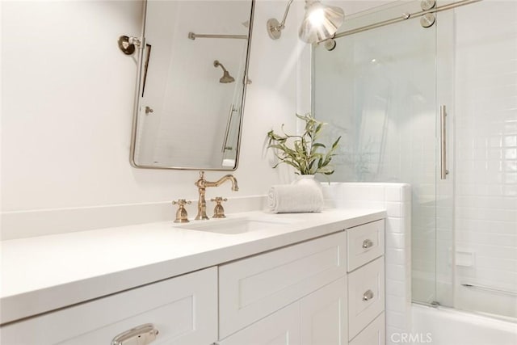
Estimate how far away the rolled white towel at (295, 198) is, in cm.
154.0
